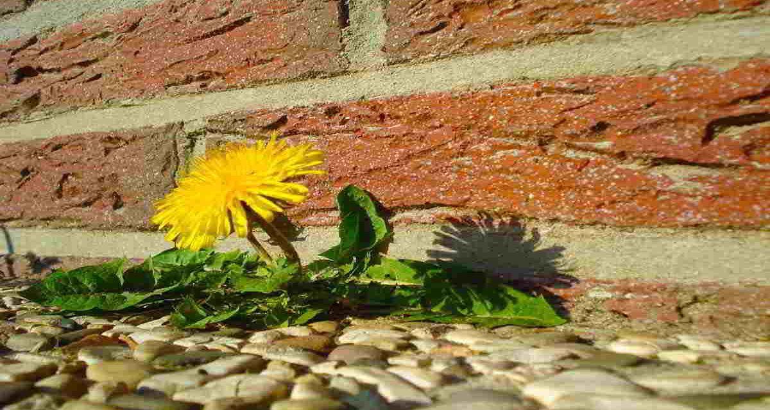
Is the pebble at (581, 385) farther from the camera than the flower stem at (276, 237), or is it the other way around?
the flower stem
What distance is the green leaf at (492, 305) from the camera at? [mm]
228 mm
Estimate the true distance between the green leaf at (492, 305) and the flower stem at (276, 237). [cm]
6 cm
